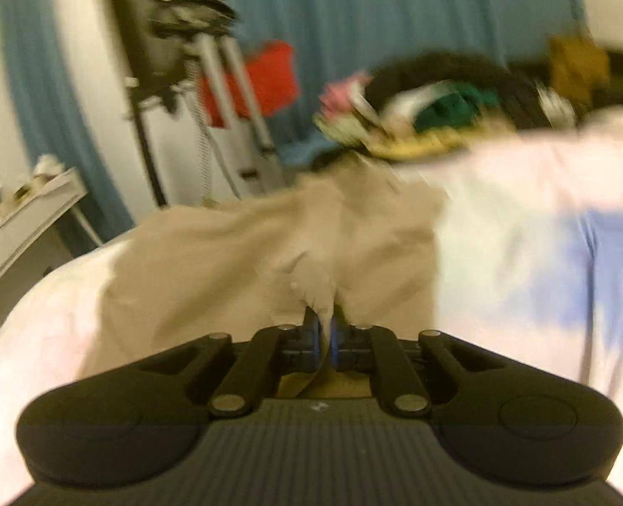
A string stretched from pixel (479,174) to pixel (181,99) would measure one hundred thirty-four centimetres.
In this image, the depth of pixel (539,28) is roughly eighty-five centimetres.
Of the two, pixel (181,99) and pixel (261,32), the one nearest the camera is pixel (261,32).
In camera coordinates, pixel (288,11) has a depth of ninety-two centimetres.
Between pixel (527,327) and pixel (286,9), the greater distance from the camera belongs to pixel (286,9).
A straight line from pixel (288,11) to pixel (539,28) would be one hundred sixteen centimetres long.
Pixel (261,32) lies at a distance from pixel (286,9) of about thirteen centimetres.
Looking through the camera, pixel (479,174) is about twenty-nine centimetres away.
